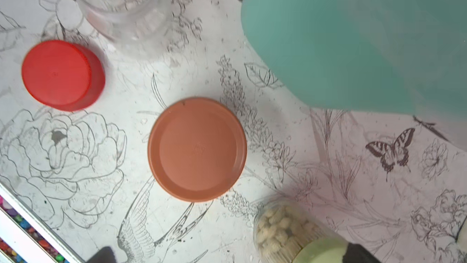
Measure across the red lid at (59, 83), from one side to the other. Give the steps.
True size ~ 6.5 cm
Opposite edges: (51, 106), (74, 44)
Size in the image = sqrt((74 - 51)**2 + (106 - 44)**2) = 66 px
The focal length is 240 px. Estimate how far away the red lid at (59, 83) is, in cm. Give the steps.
Distance from the camera = focal length * true size / size in the image = 240 * 6.5 / 66 = 23.6 cm
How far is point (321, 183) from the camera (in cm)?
34.6
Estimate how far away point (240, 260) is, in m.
0.325
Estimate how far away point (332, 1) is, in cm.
14.0
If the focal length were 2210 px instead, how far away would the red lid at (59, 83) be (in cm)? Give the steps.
Distance from the camera = focal length * true size / size in the image = 2210 * 6.5 / 66 = 217.7 cm
